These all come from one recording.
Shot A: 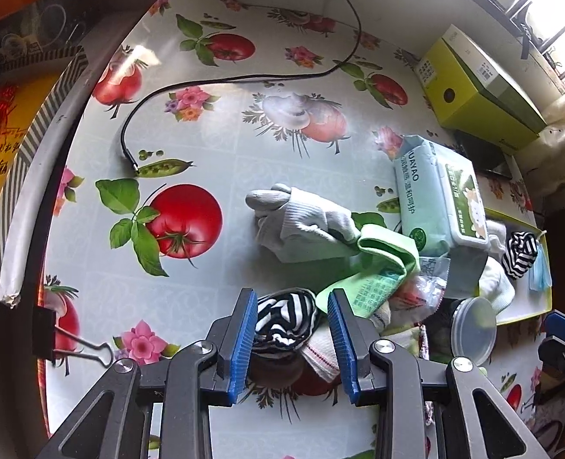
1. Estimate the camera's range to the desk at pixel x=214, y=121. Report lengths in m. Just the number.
0.256
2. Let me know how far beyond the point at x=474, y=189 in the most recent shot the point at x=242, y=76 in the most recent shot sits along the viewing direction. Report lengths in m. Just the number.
0.043
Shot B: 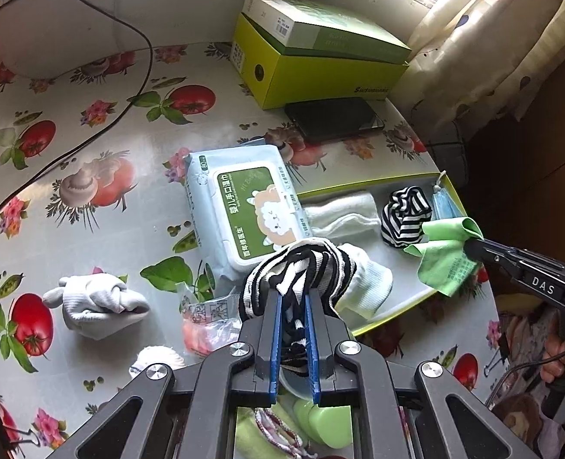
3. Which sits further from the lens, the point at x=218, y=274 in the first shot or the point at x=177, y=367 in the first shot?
point at x=218, y=274 in the first shot
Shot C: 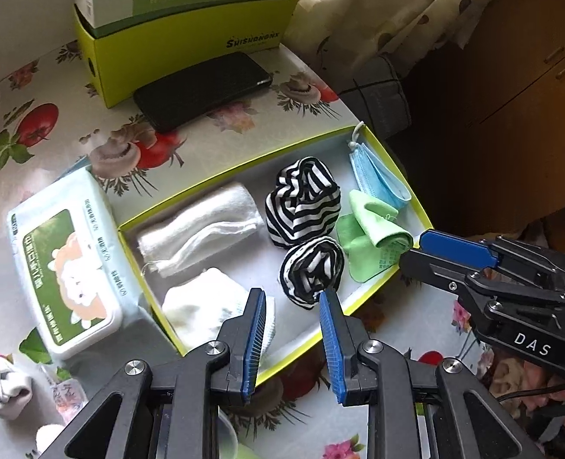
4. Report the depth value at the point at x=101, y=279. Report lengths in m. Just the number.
0.132
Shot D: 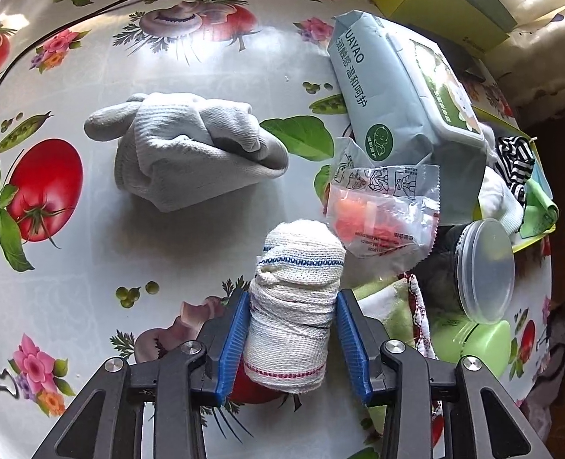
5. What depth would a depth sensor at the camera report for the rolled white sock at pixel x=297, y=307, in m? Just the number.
0.105
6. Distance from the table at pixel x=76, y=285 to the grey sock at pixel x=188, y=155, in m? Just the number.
0.101
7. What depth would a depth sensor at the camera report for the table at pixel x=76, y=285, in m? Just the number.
0.115
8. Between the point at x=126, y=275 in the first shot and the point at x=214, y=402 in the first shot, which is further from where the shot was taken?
point at x=126, y=275 in the first shot
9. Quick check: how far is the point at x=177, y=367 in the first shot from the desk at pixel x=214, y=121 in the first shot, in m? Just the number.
0.246
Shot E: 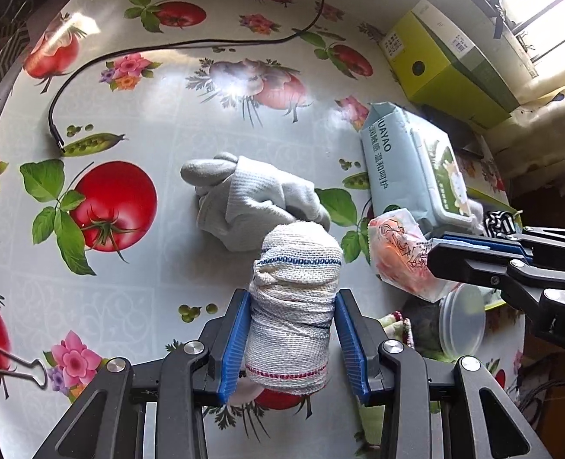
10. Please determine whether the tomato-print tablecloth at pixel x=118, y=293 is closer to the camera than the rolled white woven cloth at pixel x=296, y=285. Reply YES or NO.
NO.
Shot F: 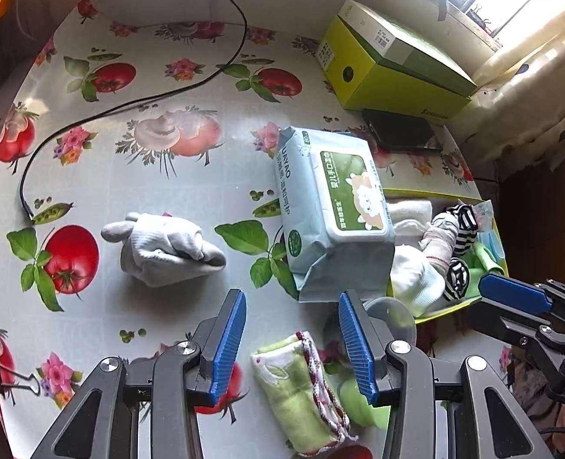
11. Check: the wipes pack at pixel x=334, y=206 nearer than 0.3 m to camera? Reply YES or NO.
YES.
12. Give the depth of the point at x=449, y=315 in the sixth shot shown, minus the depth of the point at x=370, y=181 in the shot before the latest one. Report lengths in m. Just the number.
0.058
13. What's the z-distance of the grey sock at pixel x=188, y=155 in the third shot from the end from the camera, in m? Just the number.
0.103
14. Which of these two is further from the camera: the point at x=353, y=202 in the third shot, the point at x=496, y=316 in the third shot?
point at x=353, y=202 in the third shot
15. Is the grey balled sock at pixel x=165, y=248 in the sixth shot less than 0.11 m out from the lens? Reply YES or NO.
NO.
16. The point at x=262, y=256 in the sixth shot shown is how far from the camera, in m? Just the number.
0.253
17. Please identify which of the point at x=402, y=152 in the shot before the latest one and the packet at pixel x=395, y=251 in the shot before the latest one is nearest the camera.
packet at pixel x=395, y=251 in the shot before the latest one
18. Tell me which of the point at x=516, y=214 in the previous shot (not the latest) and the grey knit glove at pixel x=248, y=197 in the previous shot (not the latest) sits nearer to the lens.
grey knit glove at pixel x=248, y=197 in the previous shot (not the latest)
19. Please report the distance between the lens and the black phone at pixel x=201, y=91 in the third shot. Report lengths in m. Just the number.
0.266
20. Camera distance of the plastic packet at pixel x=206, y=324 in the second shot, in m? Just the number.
0.193
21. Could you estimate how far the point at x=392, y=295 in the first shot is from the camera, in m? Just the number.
0.210
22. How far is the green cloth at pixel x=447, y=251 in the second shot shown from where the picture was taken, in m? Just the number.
0.219
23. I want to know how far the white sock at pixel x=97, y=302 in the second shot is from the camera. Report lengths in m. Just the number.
0.171
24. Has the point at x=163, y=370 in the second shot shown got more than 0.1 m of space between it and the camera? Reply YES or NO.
NO.
